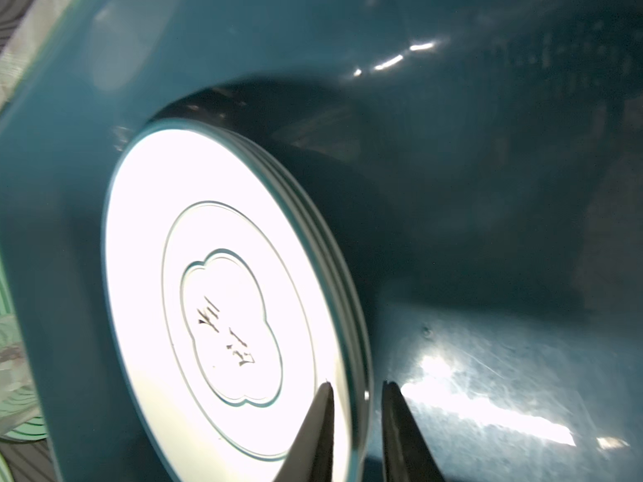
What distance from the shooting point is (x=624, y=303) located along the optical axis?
0.245 feet

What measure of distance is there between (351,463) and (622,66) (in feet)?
0.471

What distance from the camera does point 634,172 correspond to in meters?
0.069

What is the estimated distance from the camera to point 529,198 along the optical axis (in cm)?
8.5

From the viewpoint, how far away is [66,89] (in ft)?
0.444

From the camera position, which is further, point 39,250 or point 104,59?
point 39,250

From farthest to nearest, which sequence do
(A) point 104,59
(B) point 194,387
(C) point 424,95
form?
1. (B) point 194,387
2. (A) point 104,59
3. (C) point 424,95

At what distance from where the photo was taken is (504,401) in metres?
0.100

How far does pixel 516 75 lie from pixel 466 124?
1.9cm

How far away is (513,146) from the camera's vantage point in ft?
0.280

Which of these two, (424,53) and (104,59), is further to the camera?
(104,59)

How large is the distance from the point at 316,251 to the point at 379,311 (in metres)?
0.049

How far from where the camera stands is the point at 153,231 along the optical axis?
0.577 feet

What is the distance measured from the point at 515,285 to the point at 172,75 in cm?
16.5

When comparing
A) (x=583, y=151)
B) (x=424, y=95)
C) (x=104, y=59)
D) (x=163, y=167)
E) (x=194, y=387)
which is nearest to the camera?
(x=583, y=151)

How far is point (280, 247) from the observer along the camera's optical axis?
11.8 cm

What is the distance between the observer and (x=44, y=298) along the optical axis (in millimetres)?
207

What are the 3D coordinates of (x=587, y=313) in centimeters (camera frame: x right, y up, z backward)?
(8.6, -2.2, -8.1)

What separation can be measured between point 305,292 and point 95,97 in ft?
0.434

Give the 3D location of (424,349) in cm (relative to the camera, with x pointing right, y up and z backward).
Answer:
(4.5, -4.4, -11.6)

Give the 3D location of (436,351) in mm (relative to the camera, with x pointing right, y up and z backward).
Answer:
(49, -43, -113)

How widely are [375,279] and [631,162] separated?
0.302 feet

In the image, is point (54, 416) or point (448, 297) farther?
point (54, 416)
